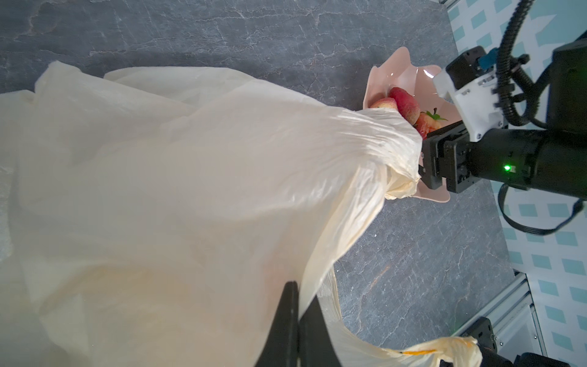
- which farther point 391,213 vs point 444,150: Point 391,213
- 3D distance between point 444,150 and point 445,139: 14 mm
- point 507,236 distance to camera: 551 mm
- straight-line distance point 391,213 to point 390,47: 338 mm
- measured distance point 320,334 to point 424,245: 432 mm
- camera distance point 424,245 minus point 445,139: 159 mm
